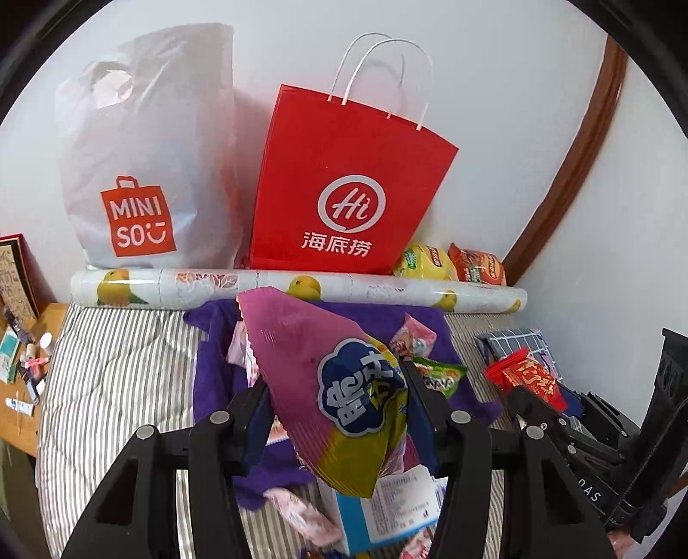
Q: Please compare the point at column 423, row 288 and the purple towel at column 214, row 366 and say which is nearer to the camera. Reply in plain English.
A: Should be the purple towel at column 214, row 366.
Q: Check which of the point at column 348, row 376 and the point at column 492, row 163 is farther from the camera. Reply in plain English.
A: The farther one is the point at column 492, row 163.
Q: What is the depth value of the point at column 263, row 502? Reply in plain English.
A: I'd estimate 18.9 centimeters.
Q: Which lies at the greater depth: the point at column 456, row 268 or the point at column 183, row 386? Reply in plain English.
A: The point at column 456, row 268, I'd say.
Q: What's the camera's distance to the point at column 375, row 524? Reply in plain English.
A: Around 16.1 centimeters.
